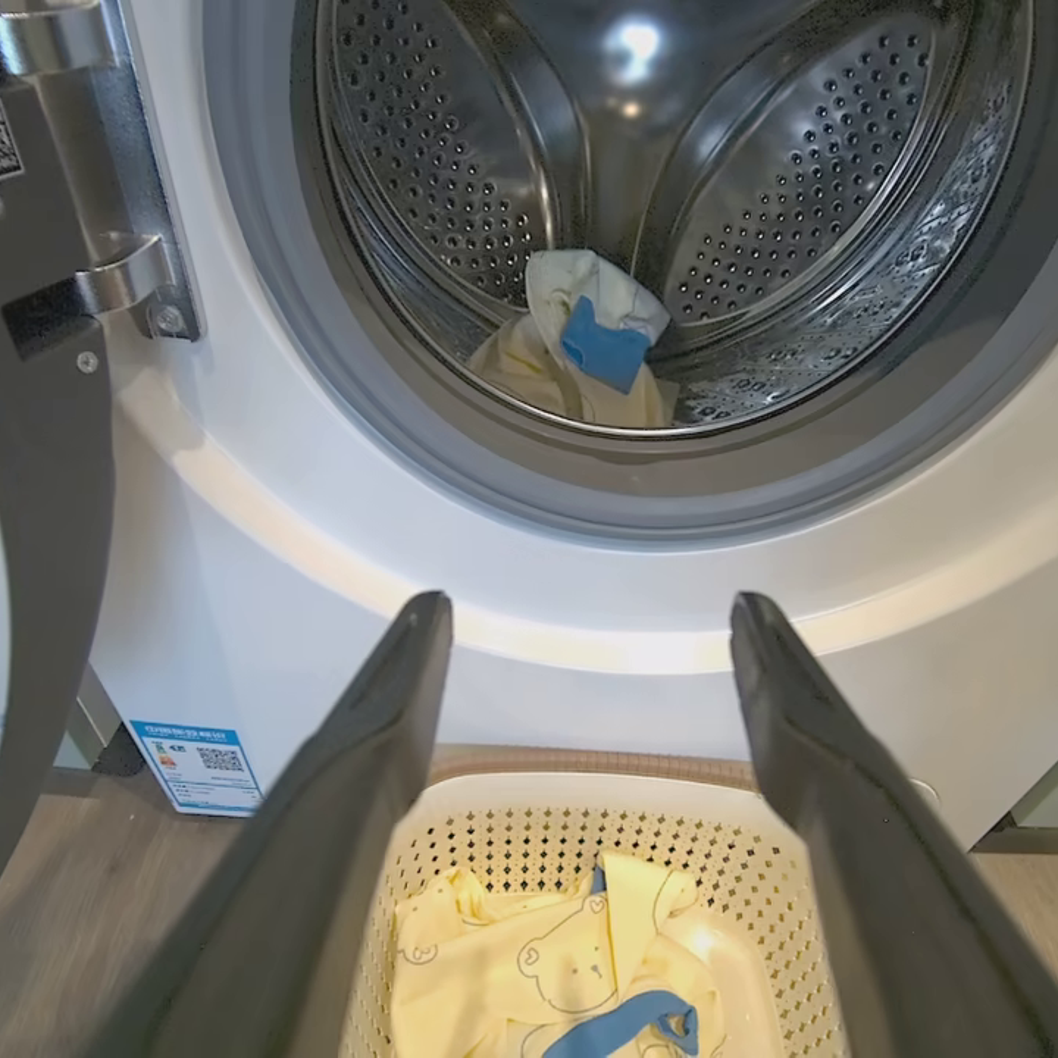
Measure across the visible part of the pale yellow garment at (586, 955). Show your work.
True size ≈ 19.2 cm
Edges: (395, 957), (690, 954)
Size in the image = sqrt((690 - 395)^2 + (957 - 954)^2) = 295 px
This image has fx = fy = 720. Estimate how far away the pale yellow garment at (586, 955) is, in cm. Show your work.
Distance = focal length * true size / size in the image = 720 * 19.2 / 295 = 46.9 cm
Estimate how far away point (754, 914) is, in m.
0.488
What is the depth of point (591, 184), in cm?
60.9
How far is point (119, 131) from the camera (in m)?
0.238
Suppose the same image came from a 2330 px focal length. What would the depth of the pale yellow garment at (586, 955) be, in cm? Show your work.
Distance = focal length * true size / size in the image = 2330 * 19.2 / 295 = 151.6 cm
